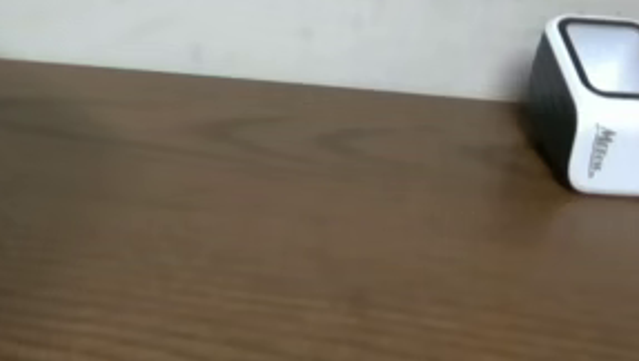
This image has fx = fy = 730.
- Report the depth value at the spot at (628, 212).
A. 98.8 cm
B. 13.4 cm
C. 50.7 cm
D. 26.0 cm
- C. 50.7 cm
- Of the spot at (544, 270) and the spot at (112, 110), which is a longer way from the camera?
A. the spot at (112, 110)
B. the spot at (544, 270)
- A. the spot at (112, 110)
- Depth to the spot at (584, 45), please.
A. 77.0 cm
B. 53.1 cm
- B. 53.1 cm
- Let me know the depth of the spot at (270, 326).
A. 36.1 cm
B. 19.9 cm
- A. 36.1 cm
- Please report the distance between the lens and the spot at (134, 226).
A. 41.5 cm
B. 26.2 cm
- A. 41.5 cm
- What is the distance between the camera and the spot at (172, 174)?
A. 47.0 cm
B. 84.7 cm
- A. 47.0 cm
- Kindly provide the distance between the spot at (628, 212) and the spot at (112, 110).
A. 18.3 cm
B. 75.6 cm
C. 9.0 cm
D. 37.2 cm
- D. 37.2 cm
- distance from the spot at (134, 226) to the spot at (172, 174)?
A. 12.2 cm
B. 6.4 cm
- B. 6.4 cm
